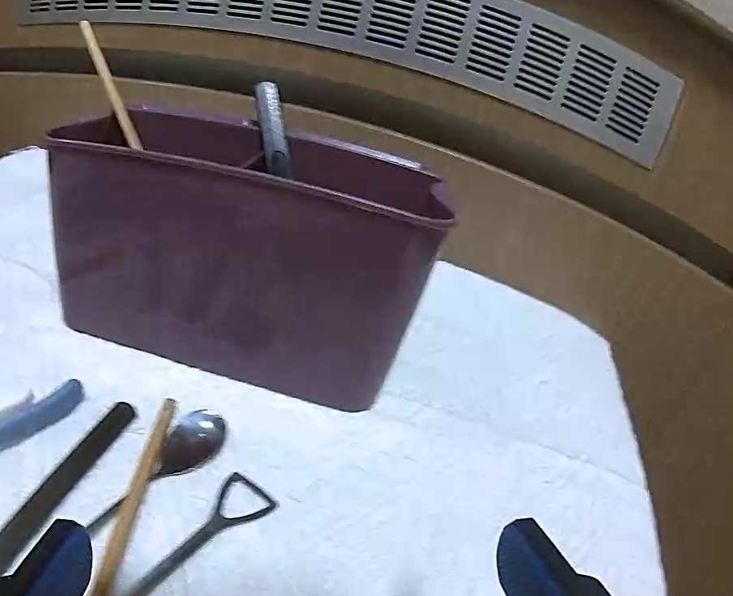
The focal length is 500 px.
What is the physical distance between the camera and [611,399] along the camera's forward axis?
12.58 inches

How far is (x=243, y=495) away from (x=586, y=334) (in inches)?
12.30

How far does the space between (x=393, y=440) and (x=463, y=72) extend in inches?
10.49

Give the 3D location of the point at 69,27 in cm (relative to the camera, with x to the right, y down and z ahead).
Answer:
(-26.4, -27.4, 36.4)

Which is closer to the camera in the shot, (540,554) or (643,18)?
(540,554)

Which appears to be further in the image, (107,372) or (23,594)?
(107,372)

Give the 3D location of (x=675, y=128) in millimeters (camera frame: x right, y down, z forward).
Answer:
(241, -139, 317)

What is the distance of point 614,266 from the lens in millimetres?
380

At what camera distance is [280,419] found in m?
0.225

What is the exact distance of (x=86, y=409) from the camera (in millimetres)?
196

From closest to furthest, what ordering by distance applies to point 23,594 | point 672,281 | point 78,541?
point 23,594
point 78,541
point 672,281

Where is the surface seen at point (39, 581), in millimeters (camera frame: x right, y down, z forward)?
(-59, 50, 65)

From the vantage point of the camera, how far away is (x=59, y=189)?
7.62 inches

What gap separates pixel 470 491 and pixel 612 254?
256 mm

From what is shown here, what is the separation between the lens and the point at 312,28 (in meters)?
0.343

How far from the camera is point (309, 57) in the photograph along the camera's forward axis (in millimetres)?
356

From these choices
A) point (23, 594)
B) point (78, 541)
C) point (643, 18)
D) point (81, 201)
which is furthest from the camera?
point (643, 18)

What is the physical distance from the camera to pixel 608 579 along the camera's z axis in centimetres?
19.2

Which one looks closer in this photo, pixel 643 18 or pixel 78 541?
pixel 78 541

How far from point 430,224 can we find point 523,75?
0.219 meters

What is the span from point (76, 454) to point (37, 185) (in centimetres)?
30.4

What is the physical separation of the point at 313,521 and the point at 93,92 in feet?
1.418

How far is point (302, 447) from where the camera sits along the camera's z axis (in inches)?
8.47
